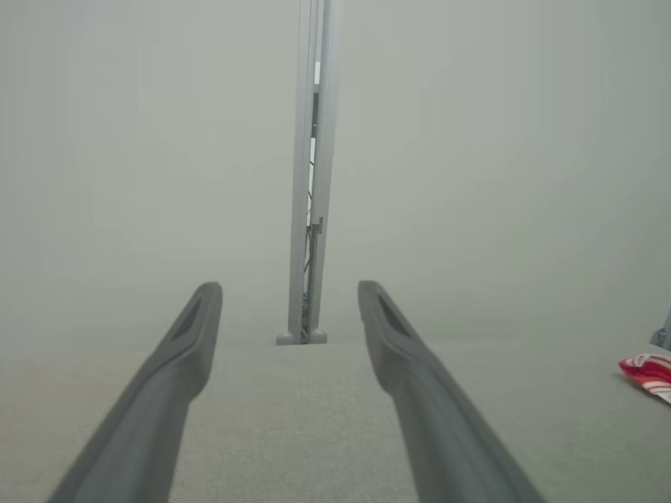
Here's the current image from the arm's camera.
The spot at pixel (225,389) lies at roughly 358 mm from the camera.
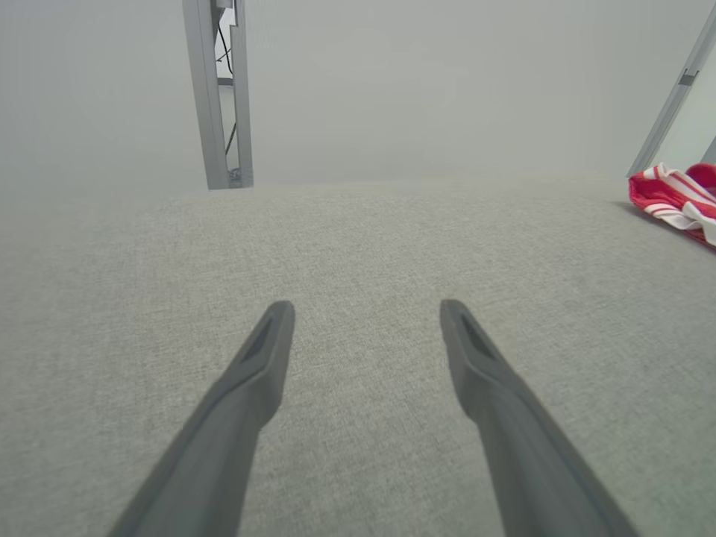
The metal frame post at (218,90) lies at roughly 530 mm from the camera.
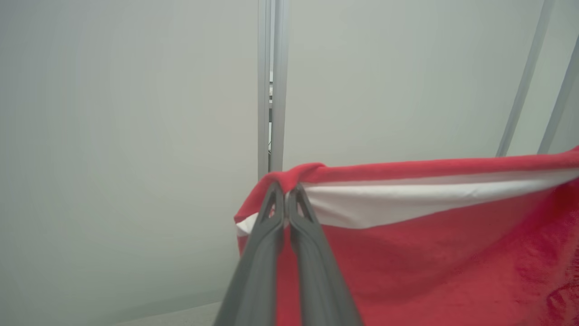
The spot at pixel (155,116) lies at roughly 383 mm from the camera.
